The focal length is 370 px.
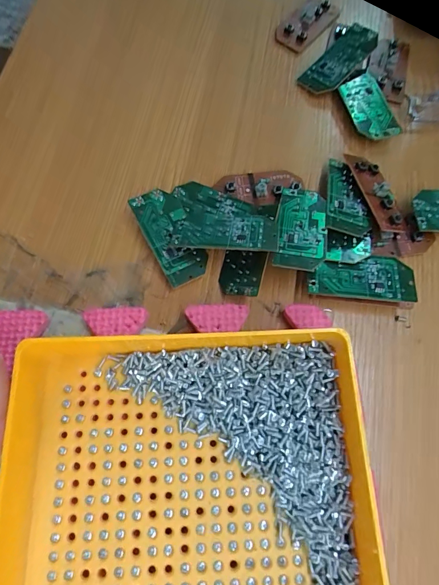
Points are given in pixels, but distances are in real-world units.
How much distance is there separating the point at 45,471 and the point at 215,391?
0.279ft

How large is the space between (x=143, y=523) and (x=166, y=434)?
38 mm

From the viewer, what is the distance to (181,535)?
16.5 centimetres

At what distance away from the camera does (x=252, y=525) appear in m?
0.167

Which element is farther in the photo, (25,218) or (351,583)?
(25,218)

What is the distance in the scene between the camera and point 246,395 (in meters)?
0.177

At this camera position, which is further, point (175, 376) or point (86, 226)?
point (86, 226)

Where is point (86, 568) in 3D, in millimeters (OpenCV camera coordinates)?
(-57, 118, 160)

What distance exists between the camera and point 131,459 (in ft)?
0.571

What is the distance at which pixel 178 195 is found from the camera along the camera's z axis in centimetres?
23.6

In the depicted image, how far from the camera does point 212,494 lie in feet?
0.560

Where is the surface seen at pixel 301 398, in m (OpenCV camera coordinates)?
(0.038, 0.049, 0.174)

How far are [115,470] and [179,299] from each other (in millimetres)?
94

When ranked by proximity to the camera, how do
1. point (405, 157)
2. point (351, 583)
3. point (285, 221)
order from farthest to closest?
point (405, 157) > point (285, 221) > point (351, 583)

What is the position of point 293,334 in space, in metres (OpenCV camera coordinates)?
(0.034, 0.020, 0.172)

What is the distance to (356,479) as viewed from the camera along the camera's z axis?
163mm

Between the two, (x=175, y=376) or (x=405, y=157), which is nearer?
(x=175, y=376)

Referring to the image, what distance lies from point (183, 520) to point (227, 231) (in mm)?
147

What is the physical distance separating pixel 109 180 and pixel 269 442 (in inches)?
7.29

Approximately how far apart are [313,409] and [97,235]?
162mm

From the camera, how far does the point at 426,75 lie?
0.285 metres

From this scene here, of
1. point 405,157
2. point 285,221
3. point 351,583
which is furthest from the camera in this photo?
point 405,157

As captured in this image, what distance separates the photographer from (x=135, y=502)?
168mm
